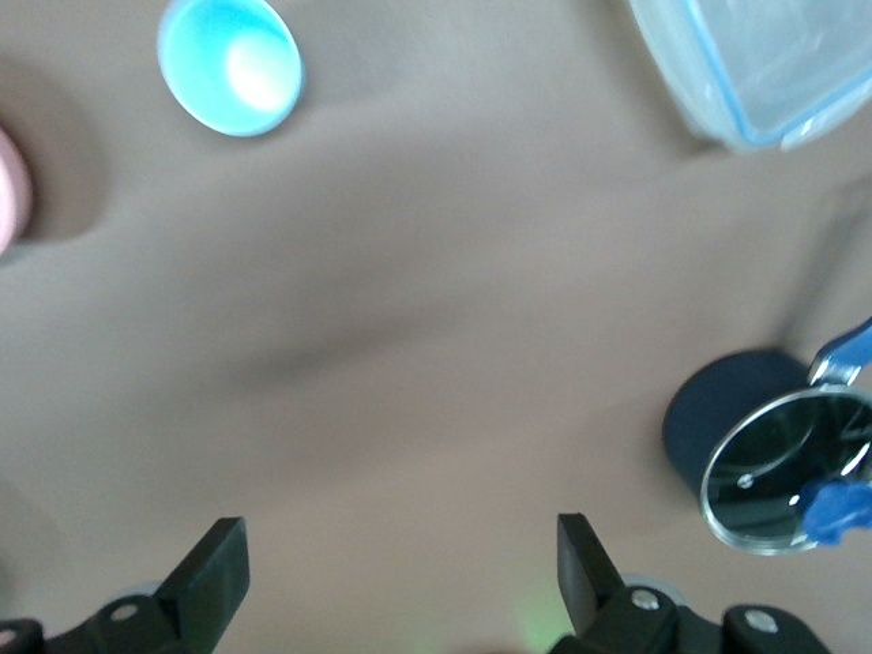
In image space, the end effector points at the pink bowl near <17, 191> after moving up.
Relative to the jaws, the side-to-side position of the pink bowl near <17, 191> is 27.9 cm left.
